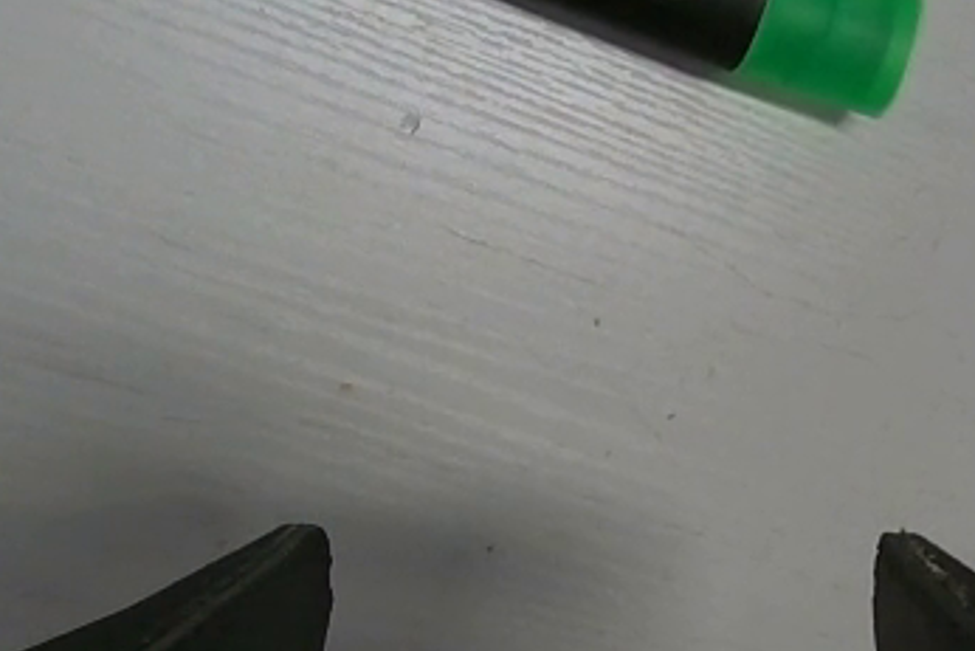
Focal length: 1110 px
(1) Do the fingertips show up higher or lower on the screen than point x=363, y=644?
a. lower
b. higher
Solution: b
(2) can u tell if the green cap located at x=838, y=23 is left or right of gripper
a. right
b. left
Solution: a
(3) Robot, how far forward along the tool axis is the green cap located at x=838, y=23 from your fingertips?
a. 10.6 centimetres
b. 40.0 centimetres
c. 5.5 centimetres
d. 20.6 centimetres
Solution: a
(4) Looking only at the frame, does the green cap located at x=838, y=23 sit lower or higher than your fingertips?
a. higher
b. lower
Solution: a
